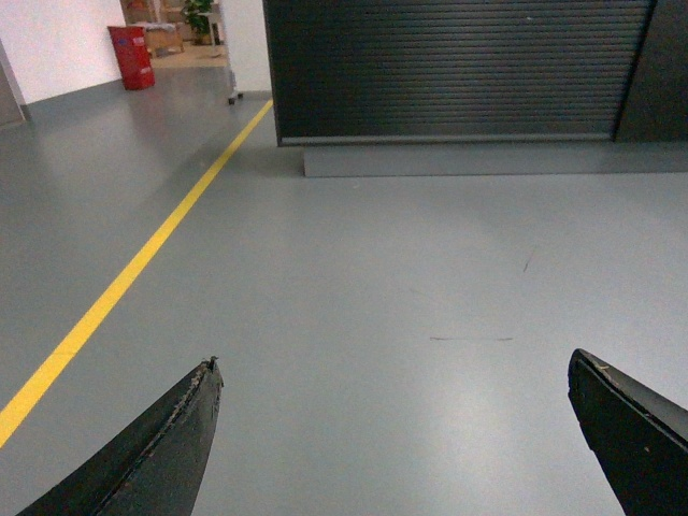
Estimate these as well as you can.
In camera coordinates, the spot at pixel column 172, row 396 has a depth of 86 mm.
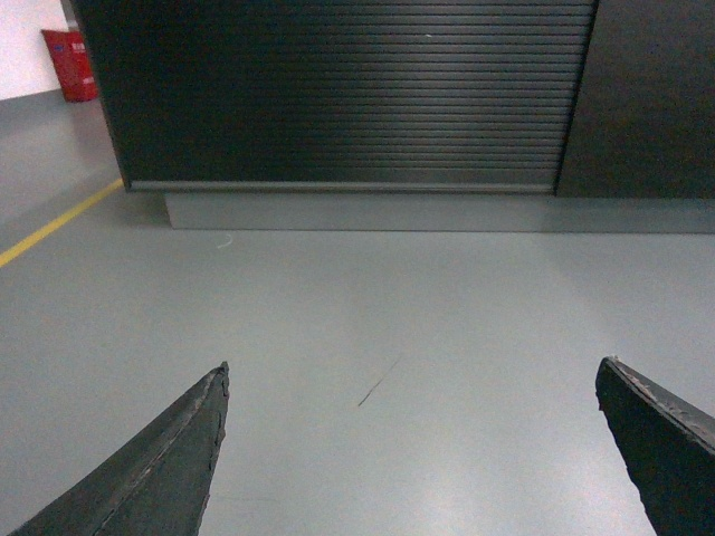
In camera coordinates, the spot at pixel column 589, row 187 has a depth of 1338 mm.
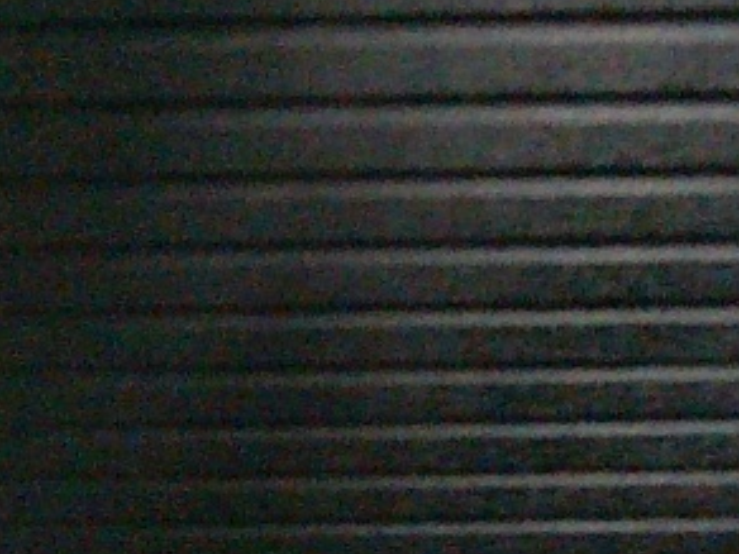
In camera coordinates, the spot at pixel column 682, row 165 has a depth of 303 mm.
